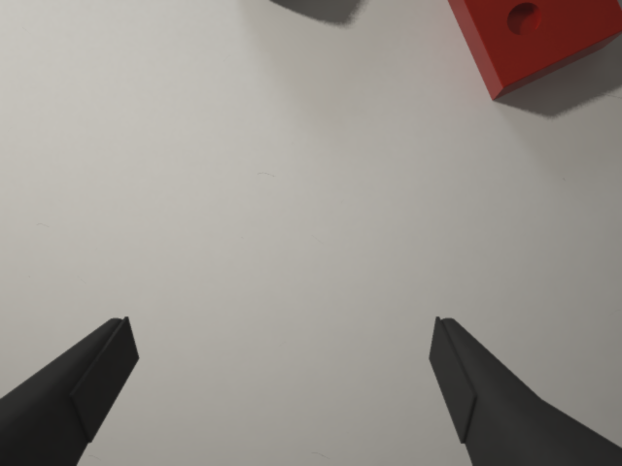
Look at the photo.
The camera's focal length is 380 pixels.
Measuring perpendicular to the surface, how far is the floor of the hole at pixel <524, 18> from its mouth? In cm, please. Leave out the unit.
0.6
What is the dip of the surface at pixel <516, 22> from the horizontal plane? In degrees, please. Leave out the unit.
0
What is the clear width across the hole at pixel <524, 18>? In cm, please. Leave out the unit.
1.4
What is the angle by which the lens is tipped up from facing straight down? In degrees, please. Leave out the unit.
16
